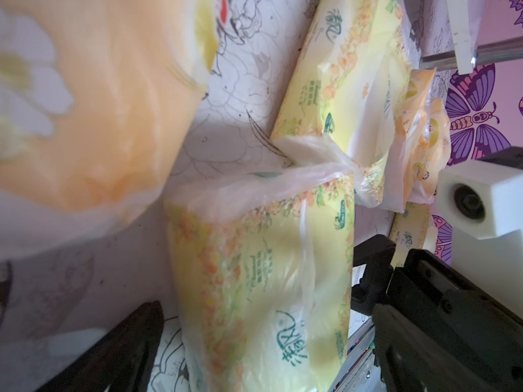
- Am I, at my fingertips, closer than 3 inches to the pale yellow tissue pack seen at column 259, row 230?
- yes
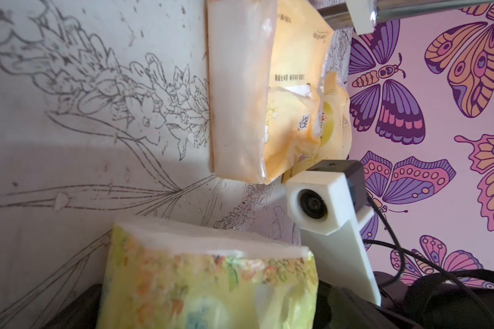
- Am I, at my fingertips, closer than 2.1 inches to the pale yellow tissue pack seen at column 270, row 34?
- no
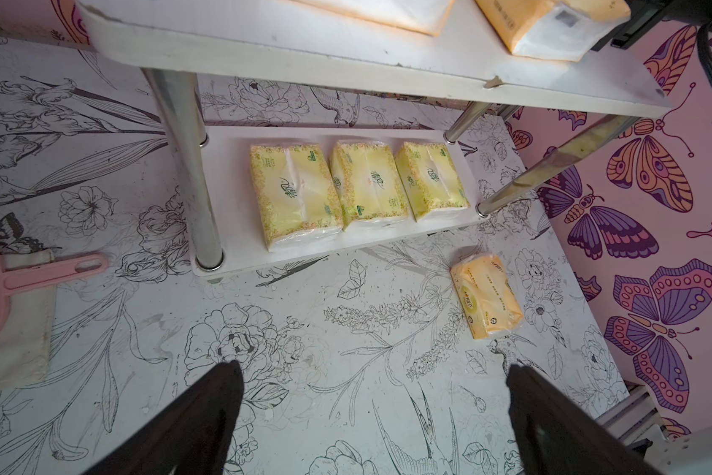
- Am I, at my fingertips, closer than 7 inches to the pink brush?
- no
